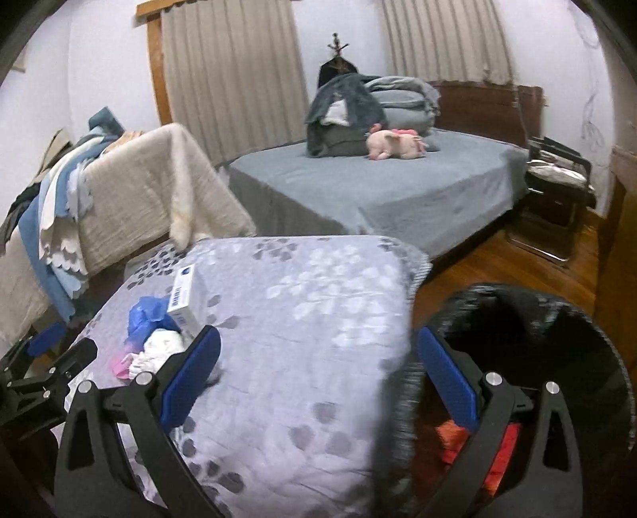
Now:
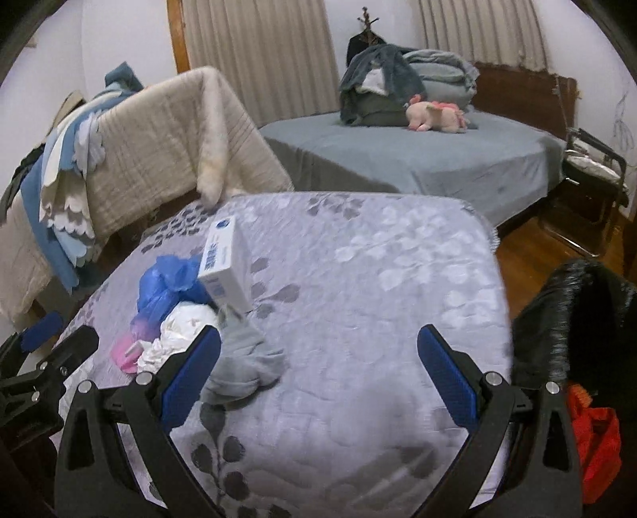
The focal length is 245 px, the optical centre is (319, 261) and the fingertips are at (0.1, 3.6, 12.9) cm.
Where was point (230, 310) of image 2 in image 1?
[188, 333]
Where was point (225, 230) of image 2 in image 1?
[187, 277]
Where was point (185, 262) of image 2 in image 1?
[159, 301]
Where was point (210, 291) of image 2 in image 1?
[176, 321]
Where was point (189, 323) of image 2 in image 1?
[162, 343]
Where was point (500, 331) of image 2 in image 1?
[381, 350]
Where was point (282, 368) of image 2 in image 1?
[221, 372]
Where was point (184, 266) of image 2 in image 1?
[158, 304]
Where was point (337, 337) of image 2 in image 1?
[258, 352]
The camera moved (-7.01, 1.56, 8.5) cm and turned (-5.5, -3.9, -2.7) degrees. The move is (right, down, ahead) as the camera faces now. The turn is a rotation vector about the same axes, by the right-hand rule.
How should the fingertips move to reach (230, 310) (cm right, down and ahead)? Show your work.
Same point in image 1: (188, 333)
Lens distortion: too large to triangulate
Depth by eye ~ 17.6 cm
Right of the camera ~ -6.8 cm
Down from the camera ~ 3.7 cm
Offset = (right, down, depth) - fingertips = (-6.8, 3.7, 17.6) - (0.1, 3.6, 12.9) = (-6.9, 0.1, 4.7) cm
Is that point where the fingertips would close? no
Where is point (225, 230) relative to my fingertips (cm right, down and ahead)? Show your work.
Same point in image 1: (187, 277)
Lens distortion: too large to triangulate
Depth by eye ~ 24.1 cm
Right of the camera ~ -9.8 cm
Down from the camera ~ -3.2 cm
Offset = (right, down, depth) - fingertips = (-9.8, -3.2, 24.1) - (0.1, 3.6, 12.9) = (-9.9, -6.8, 11.2) cm
Is that point where the fingertips would close? no
